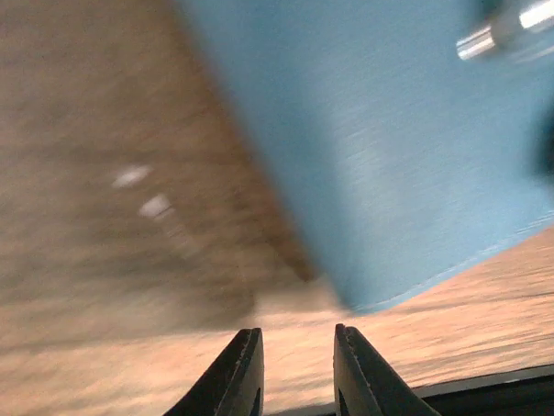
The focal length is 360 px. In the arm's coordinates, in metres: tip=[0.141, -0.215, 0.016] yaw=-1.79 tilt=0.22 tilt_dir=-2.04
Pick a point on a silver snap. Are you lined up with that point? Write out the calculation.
Silver snap: pixel (514, 26)
Going straight down, the gripper lands at: (290, 316)
Offset right in the image ≈ 0.048 m
Offset up in the image ≈ 0.075 m
Image right, in the arm's axes = (cos(yaw), sin(yaw)) = (cos(-1.79), sin(-1.79)) = (-0.217, -0.976)
Image up, in the arm's axes = (-sin(yaw), cos(yaw)) = (0.976, -0.217)
Move = offset right × image right + offset up × image up = 0.048 × (-0.217, -0.976) + 0.075 × (0.976, -0.217) = (0.063, -0.063) m
Target = tip + move = (0.141, -0.215) + (0.063, -0.063) = (0.204, -0.278) m
Distance to move = √(0.063² + (-0.063)²) = 0.089 m
Lined up (within 0.02 m)? 0.089 ≥ 0.02, so no
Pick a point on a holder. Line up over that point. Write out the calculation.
Holder: pixel (394, 150)
Going straight down, the gripper lands at: (290, 316)
Offset right in the image ≈ 0.024 m
Offset up in the image ≈ 0.050 m
Image right, in the arm's axes = (cos(yaw), sin(yaw)) = (cos(-1.79), sin(-1.79)) = (-0.217, -0.976)
Image up, in the arm's axes = (-sin(yaw), cos(yaw)) = (0.976, -0.217)
Move = offset right × image right + offset up × image up = 0.024 × (-0.217, -0.976) + 0.050 × (0.976, -0.217) = (0.044, -0.034) m
Target = tip + move = (0.141, -0.215) + (0.044, -0.034) = (0.185, -0.249) m
Distance to move = √(0.044² + (-0.034)²) = 0.056 m
Lined up already (within 0.02 m)? 0.056 ≥ 0.02, so no
